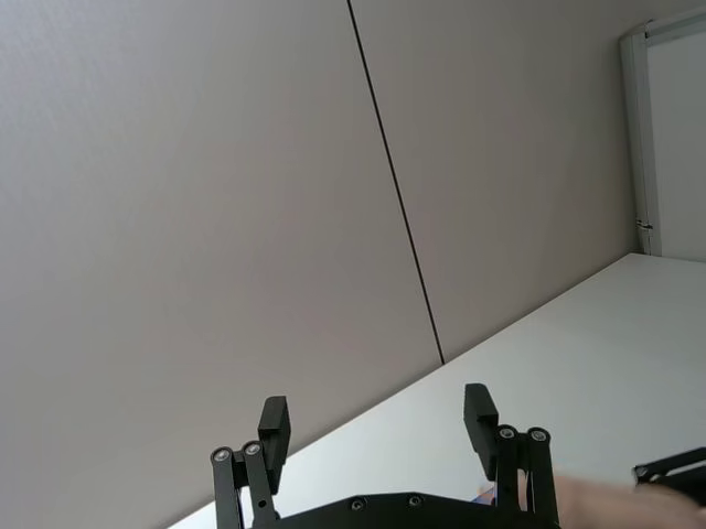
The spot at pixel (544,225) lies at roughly 66.6 cm from the camera.
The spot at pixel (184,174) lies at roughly 43.6 cm from the camera.
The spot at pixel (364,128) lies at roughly 51.5 cm from the camera.
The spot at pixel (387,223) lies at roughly 54.6 cm from the camera.
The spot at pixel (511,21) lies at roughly 58.2 cm from the camera.
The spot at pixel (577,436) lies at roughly 42.8 cm from the camera.
